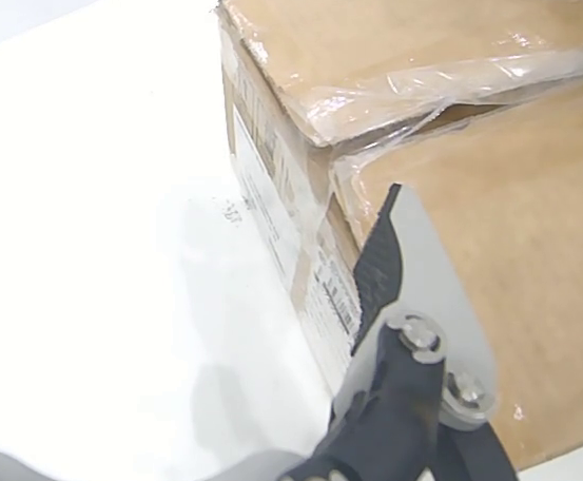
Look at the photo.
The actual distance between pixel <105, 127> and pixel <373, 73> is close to 26.2 centimeters.
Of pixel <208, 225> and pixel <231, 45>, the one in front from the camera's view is pixel <231, 45>.
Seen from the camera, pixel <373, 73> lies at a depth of 25.0 centimeters.
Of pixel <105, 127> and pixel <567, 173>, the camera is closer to pixel <567, 173>.
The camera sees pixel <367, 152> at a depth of 23.1 centimeters.
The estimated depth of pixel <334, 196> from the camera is 23.2 centimeters.
